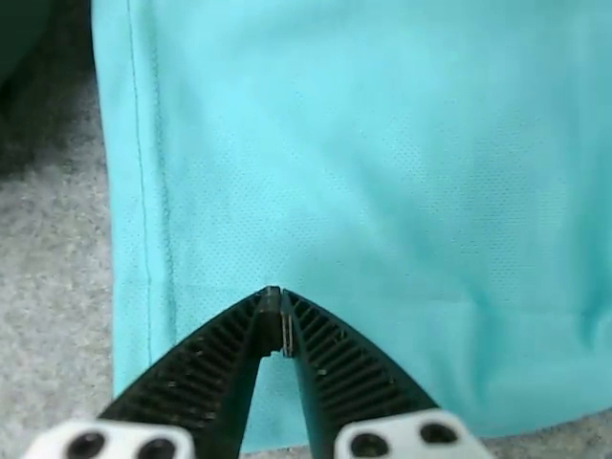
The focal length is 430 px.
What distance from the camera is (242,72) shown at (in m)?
0.15

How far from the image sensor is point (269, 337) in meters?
0.12

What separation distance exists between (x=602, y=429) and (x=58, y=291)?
192mm

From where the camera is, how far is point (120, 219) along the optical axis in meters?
0.15

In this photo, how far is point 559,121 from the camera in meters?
0.15

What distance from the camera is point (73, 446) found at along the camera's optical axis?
71mm

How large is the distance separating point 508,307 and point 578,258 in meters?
0.03

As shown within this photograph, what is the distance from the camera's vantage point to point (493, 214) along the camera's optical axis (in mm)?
147

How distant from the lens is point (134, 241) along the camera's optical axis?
145 millimetres

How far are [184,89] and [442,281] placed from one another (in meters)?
0.11

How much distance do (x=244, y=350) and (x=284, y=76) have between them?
0.09 metres

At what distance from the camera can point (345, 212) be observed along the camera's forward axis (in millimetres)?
147

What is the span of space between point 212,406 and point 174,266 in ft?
0.23

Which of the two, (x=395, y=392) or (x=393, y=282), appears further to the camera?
(x=393, y=282)

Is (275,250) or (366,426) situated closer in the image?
(366,426)

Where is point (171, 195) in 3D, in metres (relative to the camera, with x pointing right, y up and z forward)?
(-0.042, 0.010, 0.147)

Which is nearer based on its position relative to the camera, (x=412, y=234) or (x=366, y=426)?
(x=366, y=426)

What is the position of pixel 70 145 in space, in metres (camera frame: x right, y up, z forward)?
(-0.077, 0.027, 0.149)

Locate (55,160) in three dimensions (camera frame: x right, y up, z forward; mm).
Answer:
(-82, 22, 149)

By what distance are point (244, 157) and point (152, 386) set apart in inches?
3.24

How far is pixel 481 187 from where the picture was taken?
148 mm
